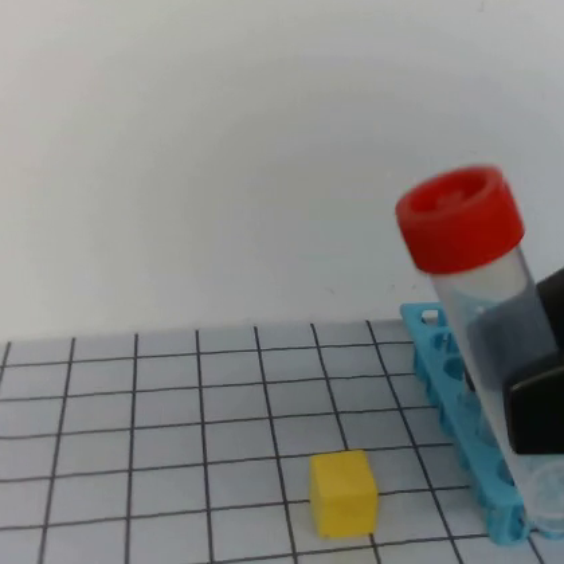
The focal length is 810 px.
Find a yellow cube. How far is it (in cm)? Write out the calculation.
Location: (344, 490)
Opposite edges: (343, 451), (343, 536)
Apparent span = 536 - 451 = 85 px
True span: about 5.2 cm
Distance from the camera = focal length * true span / apparent span = 810 * 5.2 / 85 = 49.6 cm
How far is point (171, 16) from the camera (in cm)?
59.1
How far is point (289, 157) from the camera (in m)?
0.66
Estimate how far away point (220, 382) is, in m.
0.66
